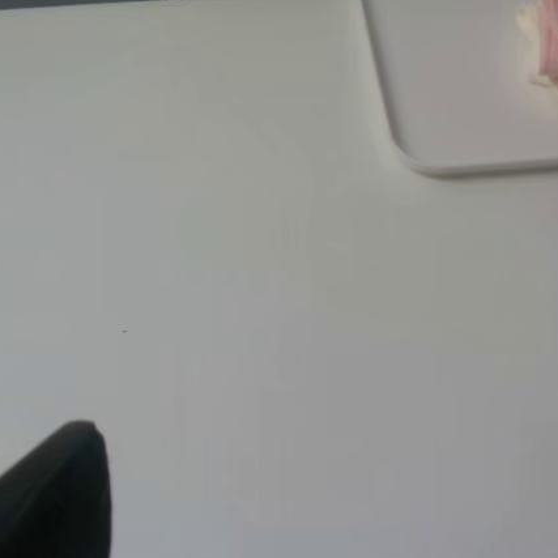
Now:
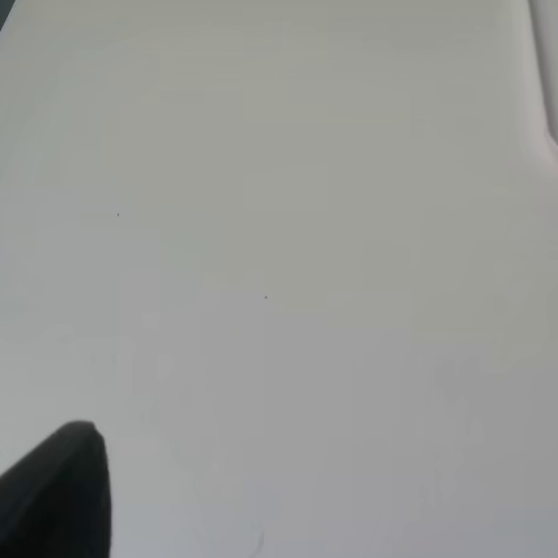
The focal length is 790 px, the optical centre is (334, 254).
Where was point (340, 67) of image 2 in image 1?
[184, 87]
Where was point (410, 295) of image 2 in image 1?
[267, 310]
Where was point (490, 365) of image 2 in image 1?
[348, 370]
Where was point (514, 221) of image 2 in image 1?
[364, 227]
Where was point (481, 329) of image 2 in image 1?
[338, 337]
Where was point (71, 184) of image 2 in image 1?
out of view
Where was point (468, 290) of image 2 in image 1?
[323, 299]
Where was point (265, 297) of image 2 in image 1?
[118, 327]
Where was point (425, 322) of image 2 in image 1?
[282, 335]
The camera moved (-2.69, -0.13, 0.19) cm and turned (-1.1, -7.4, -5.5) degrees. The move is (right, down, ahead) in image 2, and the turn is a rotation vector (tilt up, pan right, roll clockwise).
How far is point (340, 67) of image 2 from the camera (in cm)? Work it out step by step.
Match in image 1: (184, 87)
Lens distortion: small
With the camera's turn undone = (184, 87) rotated by (1.1, 7.4, 5.5) degrees = (304, 65)
Disparity in x = 304 - 340 = -36 px
Pixels from centre = 304 - 334 = -30 px
Depth = (focal length · move right - pixels from centre · move ahead) / disparity = (790 · (-2.69) - (-30) · 0.19) / (-36) = (-2125.1 - (-5.7)) / (-36) = -2119.4 / (-36) = 58.9 cm
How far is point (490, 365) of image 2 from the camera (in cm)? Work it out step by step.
Match in image 1: (348, 370)
Lens distortion: small
With the camera's turn undone = (348, 370) rotated by (1.1, 7.4, 5.5) degrees = (440, 361)
Disparity in x = 440 - 490 = -50 px
Pixels from centre = 440 - 334 = 106 px
Depth = (focal length · move right - pixels from centre · move ahead) / disparity = (790 · (-2.69) - 106 · 0.19) / (-50) = (-2125.1 - 20.14) / (-50) = -2145.24 / (-50) = 42.9 cm
